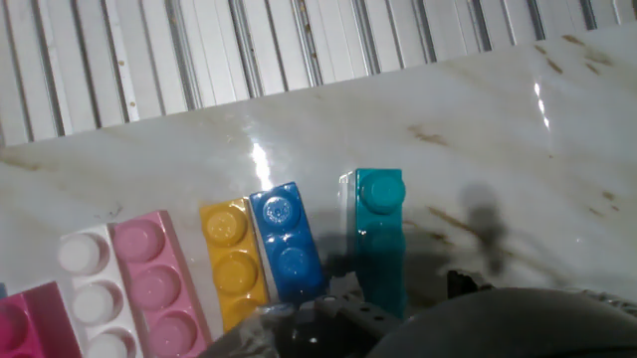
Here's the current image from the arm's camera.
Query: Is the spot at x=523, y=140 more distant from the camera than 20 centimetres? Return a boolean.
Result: True
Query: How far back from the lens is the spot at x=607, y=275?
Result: Around 34.7 centimetres.
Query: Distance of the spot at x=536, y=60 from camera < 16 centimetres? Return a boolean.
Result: False
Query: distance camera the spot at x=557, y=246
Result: Around 34.5 centimetres.
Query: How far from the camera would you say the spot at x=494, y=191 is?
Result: Around 34.3 centimetres.
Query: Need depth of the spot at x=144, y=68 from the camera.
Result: Around 32.9 centimetres.
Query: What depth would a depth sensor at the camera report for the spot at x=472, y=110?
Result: Around 34.6 centimetres.
